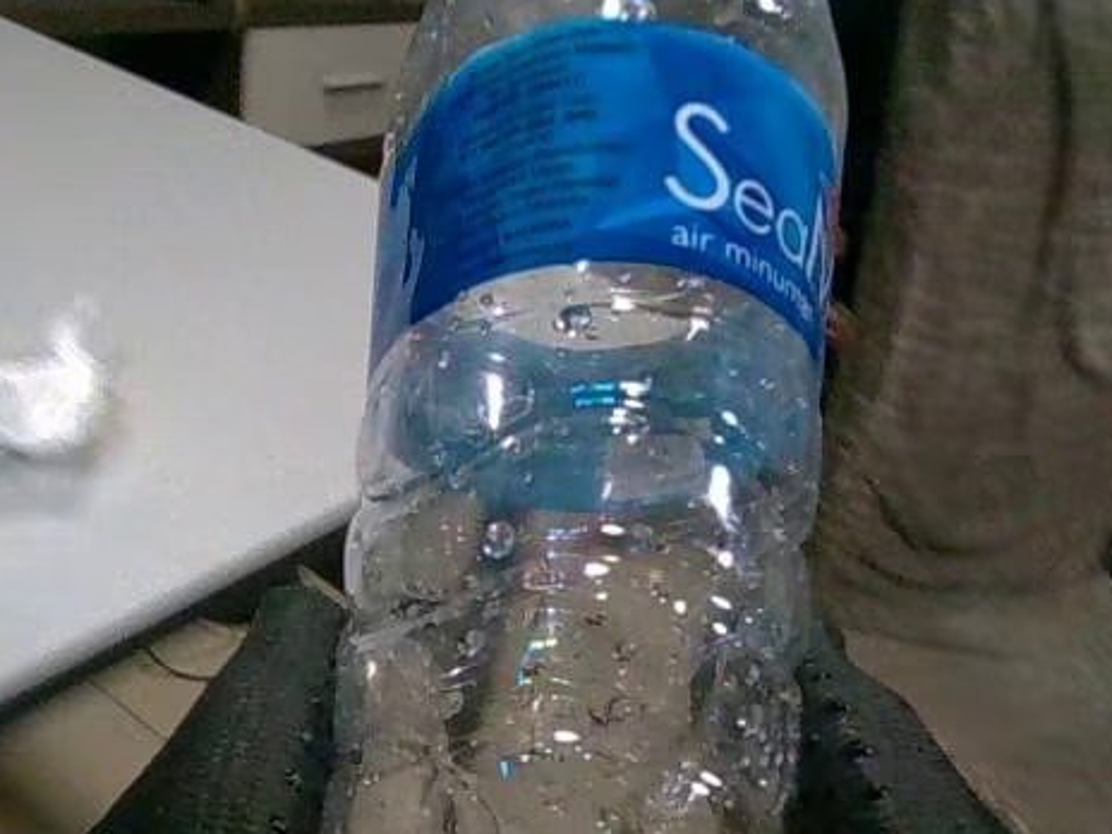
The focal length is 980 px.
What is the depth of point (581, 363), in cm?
8.3
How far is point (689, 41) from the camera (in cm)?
8.8
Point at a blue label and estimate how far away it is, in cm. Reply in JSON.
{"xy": [605, 140], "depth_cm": 8.5}
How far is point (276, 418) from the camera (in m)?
0.34
